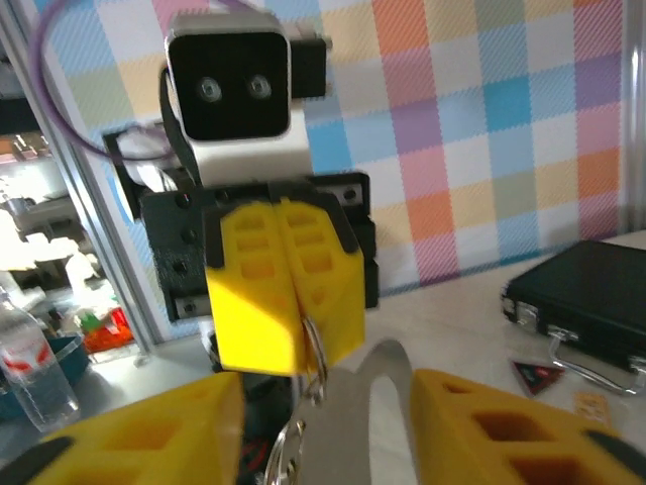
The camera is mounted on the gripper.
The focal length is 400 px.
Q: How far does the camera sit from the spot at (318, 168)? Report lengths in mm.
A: ~733 millimeters
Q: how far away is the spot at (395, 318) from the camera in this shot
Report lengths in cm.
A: ~68.3 centimeters
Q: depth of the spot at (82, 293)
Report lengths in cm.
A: ~116.6 centimeters
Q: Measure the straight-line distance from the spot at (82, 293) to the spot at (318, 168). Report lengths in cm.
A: ~87.1 centimeters
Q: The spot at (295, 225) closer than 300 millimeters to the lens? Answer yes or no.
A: yes
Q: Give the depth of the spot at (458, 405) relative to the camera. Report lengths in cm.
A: ~7.2 centimeters
